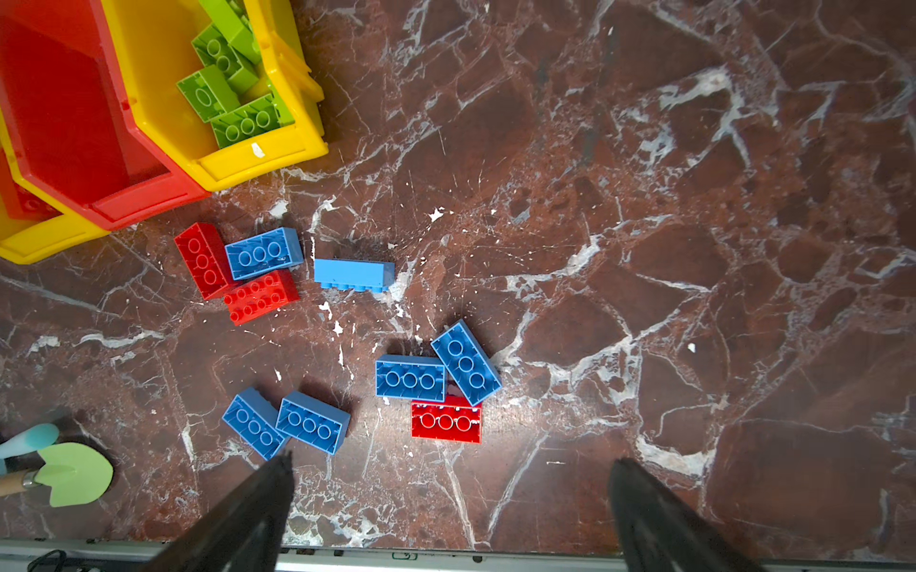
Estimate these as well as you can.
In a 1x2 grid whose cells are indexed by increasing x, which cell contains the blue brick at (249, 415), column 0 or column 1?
column 0
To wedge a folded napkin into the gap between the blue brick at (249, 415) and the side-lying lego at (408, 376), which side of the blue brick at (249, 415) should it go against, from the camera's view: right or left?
right
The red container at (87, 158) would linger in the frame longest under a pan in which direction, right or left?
left
